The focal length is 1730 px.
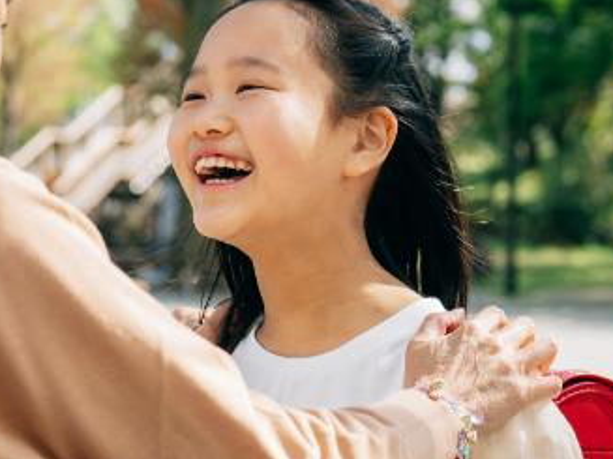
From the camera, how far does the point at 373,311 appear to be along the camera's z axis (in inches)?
99.2

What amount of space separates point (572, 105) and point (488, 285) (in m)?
10.6

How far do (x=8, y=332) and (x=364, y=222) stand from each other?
3.81 feet

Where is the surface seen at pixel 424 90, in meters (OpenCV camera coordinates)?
(0.19, -0.22, 2.73)

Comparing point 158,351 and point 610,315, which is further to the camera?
point 610,315

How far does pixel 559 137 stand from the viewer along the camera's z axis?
3961cm

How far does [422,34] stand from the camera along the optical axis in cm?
3748

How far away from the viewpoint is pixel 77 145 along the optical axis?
78.7ft

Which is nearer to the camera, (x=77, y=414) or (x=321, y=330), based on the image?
(x=77, y=414)

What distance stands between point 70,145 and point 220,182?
2088cm

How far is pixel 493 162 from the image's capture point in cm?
4109

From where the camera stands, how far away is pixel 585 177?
126 ft

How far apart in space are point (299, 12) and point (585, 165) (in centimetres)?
3643

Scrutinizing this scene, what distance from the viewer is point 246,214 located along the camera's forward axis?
2.43 metres

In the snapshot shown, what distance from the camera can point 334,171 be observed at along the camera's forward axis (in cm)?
254

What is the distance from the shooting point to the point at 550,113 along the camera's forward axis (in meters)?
36.4

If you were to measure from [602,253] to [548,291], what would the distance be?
8.11 m

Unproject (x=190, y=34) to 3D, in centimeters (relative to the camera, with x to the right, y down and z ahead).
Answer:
(-124, -208, 1849)

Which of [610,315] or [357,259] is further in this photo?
[610,315]

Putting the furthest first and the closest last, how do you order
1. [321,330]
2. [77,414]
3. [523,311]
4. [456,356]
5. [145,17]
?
[145,17]
[523,311]
[321,330]
[456,356]
[77,414]

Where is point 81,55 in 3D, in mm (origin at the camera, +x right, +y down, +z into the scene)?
(-6445, -4998, 49637)

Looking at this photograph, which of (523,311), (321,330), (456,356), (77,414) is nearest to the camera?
(77,414)

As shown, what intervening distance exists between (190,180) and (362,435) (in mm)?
746
